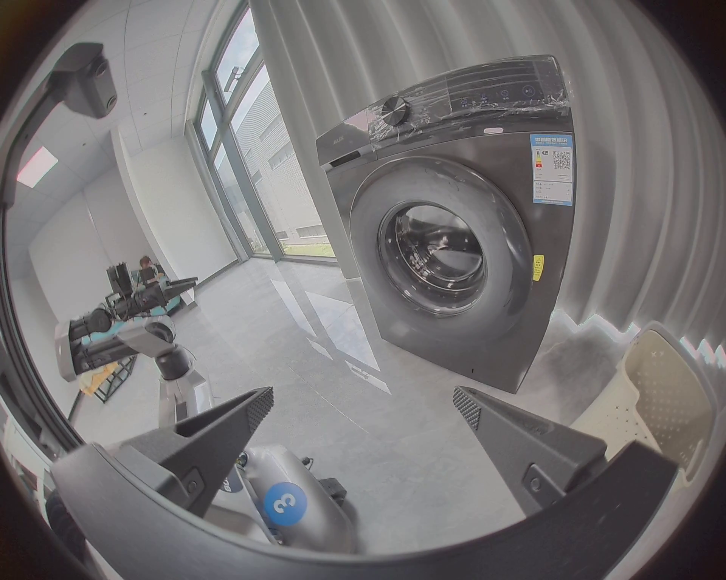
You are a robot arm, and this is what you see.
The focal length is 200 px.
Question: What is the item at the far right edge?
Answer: A beige plastic item with small holes

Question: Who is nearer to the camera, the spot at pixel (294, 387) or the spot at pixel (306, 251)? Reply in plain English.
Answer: The spot at pixel (294, 387), it seems.

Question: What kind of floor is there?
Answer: A shiny grey floor

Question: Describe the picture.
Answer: A fisheye view past two dark gripper fingers shows a dark front-loading washing machine by grey curtains, with a robot arm on the left and tall windows behind.

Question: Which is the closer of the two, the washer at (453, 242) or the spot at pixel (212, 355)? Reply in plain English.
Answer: The washer at (453, 242), by the look of it.

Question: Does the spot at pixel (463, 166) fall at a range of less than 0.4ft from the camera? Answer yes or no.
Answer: No

